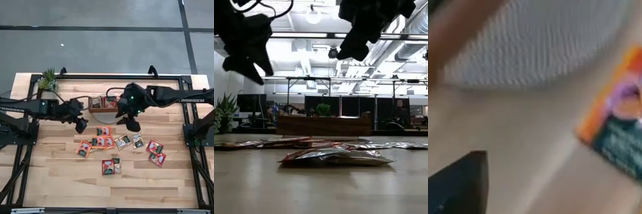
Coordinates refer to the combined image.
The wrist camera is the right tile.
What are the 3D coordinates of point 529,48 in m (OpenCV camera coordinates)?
(-0.003, -0.036, 0.253)

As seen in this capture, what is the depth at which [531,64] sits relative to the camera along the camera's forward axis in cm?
25.0

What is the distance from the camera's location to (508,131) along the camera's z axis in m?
0.24

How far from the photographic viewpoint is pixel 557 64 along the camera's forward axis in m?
0.25

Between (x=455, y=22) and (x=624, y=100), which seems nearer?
(x=455, y=22)

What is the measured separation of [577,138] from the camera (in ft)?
0.82

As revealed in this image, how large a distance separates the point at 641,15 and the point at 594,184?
0.12 m

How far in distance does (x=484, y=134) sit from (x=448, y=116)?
0.02 m

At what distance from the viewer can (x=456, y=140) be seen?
237mm

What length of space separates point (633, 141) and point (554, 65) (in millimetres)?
67

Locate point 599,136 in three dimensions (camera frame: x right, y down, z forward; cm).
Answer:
(3.9, 1.8, 24.8)

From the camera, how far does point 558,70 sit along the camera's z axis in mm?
252

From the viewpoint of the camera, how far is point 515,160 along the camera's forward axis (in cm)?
23.9

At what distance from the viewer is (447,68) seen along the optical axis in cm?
24.1

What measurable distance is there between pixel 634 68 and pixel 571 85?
44mm
